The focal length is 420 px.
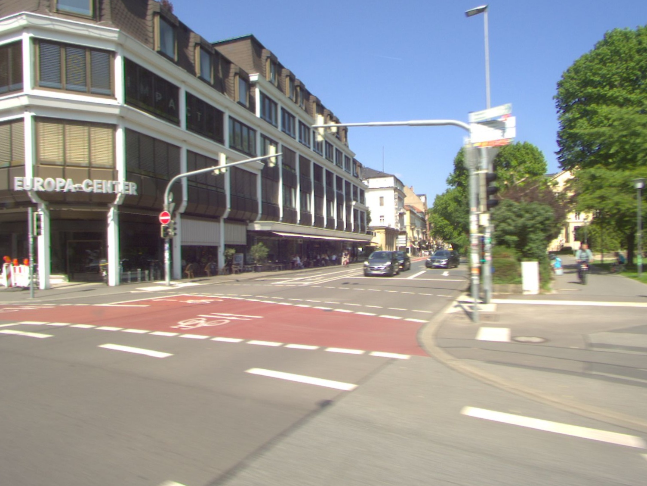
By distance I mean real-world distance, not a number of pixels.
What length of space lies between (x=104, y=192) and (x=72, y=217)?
4.45 meters

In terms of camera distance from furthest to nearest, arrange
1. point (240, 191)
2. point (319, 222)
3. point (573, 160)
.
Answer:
point (573, 160), point (319, 222), point (240, 191)

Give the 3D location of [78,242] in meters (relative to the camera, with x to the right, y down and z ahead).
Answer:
(-13.17, -0.03, 22.27)

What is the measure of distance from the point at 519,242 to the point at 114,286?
17596 millimetres

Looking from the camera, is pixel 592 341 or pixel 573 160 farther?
pixel 573 160

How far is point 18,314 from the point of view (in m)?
10.4

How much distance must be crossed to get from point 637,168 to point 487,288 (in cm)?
1854

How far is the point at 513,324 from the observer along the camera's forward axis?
30.4 ft

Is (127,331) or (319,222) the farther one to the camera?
(319,222)

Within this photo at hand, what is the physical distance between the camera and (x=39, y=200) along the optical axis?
1822 centimetres

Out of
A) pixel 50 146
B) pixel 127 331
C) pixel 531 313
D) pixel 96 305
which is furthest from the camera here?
pixel 50 146

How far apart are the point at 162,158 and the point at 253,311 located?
14.8 m

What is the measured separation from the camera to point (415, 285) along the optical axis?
1891 cm

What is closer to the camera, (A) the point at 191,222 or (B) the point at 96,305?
(B) the point at 96,305

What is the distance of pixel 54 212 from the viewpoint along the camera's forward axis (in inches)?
853

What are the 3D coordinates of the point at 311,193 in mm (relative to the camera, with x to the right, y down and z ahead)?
(-1259, -4956, 44146)

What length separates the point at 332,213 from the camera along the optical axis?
170ft

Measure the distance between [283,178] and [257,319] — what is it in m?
28.4

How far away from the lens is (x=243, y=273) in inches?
1179

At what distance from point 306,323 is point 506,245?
10.3 meters

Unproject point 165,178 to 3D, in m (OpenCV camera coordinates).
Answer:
(-8.56, -3.35, 22.64)

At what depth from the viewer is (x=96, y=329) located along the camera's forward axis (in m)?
8.08

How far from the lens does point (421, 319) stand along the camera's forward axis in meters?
10.1
